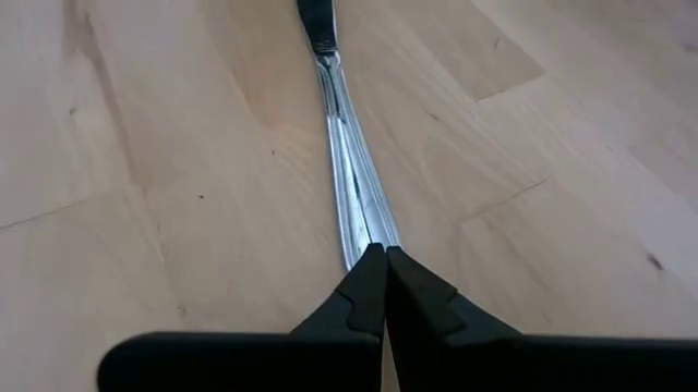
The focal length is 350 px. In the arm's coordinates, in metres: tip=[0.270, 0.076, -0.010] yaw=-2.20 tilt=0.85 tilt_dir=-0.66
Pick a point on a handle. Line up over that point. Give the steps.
Handle: at (351, 191)
Spot straight below the gripper: (383, 261)
Error right in the image ≈ -0.010 m
Error up in the image ≈ 0.025 m
Image right, in the arm's axes = (cos(yaw), sin(yaw)) = (cos(-2.20), sin(-2.20)) = (-0.589, -0.808)
Image up, in the arm's axes = (-sin(yaw), cos(yaw)) = (0.808, -0.589)
Move = error right * image right + error up * image up = -0.010 * (-0.589, -0.808) + 0.025 * (0.808, -0.589) = (0.026, -0.007) m
Goal = tip + move = (0.270, 0.076) + (0.026, -0.007) = (0.296, 0.069) m
Distance to move = sqrt(0.026^2 + (-0.007)^2) = 0.027 m
Lined up before moving (within 0.02 m)? 0.027 >= 0.02, so no
